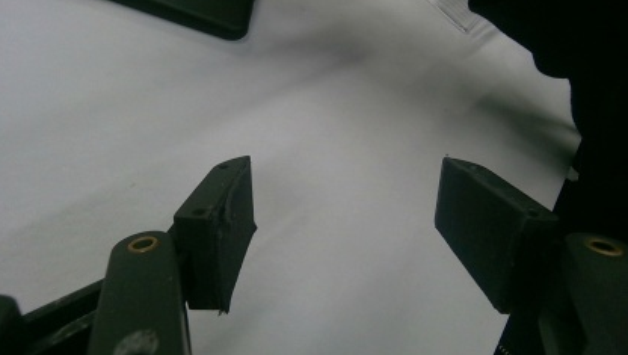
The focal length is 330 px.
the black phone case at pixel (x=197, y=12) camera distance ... 20 cm.
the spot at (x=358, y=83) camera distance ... 24 cm.
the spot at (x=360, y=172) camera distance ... 20 cm.
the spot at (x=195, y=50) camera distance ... 20 cm.
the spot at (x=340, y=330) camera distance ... 16 cm.
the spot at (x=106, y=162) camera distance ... 15 cm.
